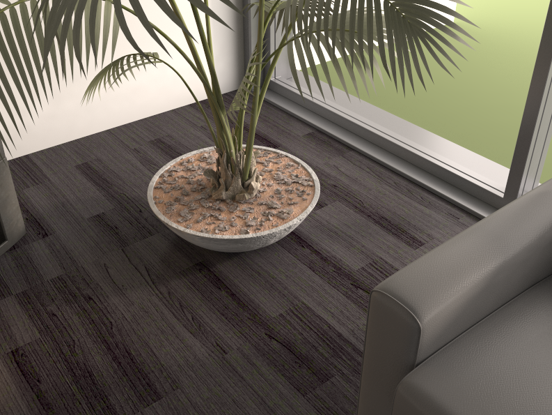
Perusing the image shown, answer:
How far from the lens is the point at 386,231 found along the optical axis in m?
2.33

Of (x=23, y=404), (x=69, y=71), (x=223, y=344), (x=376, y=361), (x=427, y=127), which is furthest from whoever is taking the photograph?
(x=427, y=127)

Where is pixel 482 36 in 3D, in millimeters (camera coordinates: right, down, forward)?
(1394, -1150, 4112)

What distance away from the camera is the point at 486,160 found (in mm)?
2718

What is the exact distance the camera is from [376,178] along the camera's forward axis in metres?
2.64

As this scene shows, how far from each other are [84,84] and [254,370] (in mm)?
1672

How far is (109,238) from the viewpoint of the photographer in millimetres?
2291

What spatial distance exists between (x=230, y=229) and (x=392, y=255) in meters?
0.60

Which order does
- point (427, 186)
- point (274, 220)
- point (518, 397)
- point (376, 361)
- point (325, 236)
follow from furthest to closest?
point (427, 186), point (325, 236), point (274, 220), point (376, 361), point (518, 397)

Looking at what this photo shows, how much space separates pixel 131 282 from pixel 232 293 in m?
0.35

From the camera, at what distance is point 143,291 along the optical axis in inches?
81.0

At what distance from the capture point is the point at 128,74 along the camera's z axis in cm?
293

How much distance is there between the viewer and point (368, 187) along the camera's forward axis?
2574mm

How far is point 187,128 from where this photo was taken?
3.01 m

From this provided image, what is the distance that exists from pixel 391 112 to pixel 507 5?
223 cm

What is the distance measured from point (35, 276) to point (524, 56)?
3140 millimetres

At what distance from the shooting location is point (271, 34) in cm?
317

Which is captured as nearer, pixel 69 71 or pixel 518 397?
pixel 518 397

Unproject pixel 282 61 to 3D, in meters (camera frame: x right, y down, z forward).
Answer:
(0.03, -0.81, 3.38)

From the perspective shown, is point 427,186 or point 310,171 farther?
point 427,186

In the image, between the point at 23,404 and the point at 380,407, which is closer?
the point at 380,407

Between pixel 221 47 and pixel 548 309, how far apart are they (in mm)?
2265

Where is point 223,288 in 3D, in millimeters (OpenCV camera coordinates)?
(-174, 268, 2067)
